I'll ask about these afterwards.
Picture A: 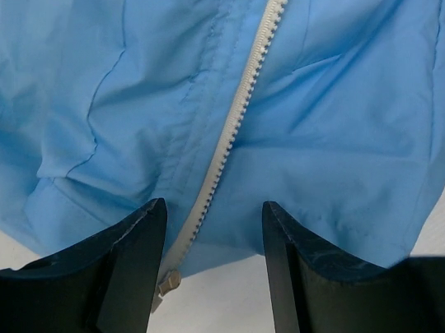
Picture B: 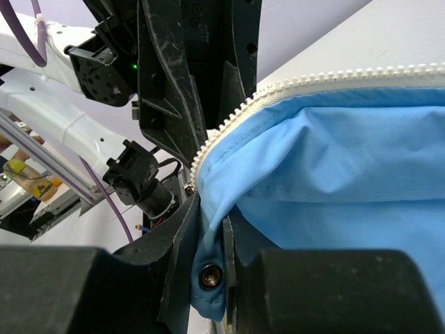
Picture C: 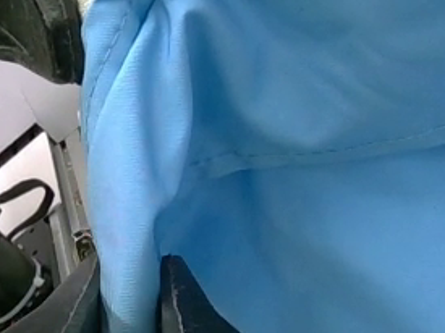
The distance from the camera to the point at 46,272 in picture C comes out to 52.6 cm.
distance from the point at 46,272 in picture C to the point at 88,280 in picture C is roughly 42.6 cm
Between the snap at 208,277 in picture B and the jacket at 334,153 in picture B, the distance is 7.4 cm.
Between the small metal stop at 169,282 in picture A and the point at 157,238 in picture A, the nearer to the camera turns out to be the point at 157,238 in picture A.
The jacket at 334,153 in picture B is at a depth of 11.9 cm.
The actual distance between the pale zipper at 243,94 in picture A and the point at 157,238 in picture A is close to 7.0 cm.
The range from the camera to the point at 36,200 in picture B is 111.3 cm.
